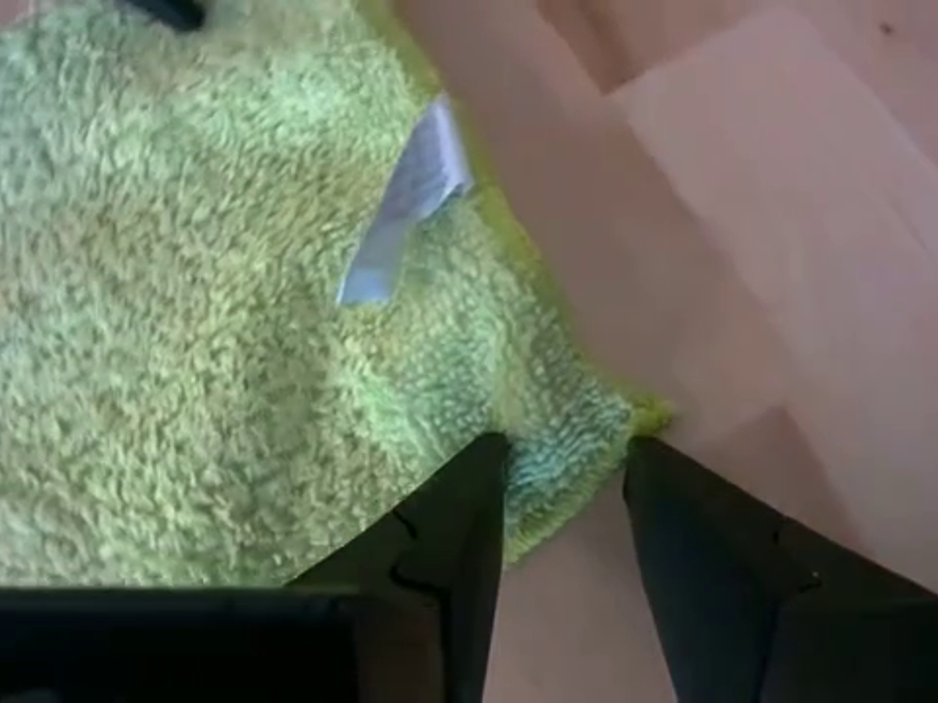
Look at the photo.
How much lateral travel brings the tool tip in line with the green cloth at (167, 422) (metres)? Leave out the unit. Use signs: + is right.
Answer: -0.073
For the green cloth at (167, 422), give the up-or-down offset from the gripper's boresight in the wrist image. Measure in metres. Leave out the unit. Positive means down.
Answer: -0.006
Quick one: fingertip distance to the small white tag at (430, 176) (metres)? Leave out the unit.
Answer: 0.059
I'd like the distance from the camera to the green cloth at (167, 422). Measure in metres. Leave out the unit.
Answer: 0.112
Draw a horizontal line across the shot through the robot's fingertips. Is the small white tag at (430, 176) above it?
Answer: yes
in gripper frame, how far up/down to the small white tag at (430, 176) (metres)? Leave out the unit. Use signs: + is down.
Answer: -0.047
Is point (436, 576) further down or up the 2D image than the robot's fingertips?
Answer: down
